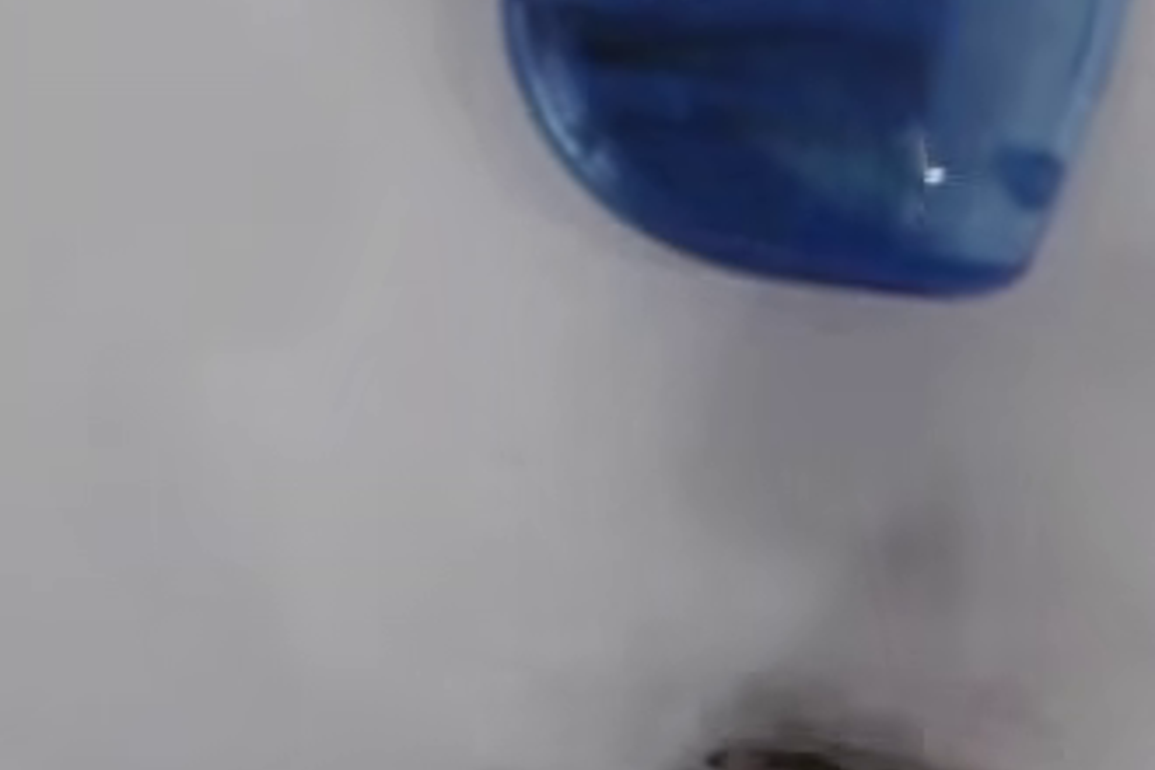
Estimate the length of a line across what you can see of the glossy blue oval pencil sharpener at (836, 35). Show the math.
True span ≈ 3.9 cm
Opposite edges: (509, 35), (1118, 35)
Span in the image = 1118 − 509 = 609 px
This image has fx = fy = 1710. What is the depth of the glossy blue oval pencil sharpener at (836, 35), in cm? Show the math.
Depth = focal length × true span / span in the image = 1710 × 3.9 / 609 = 11.0 cm
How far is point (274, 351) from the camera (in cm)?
13.5
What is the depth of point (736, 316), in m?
0.134
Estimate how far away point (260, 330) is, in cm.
13.5
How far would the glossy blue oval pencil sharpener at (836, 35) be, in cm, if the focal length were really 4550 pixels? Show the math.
Depth = focal length × true span / span in the image = 4550 × 3.9 / 609 = 29.1 cm
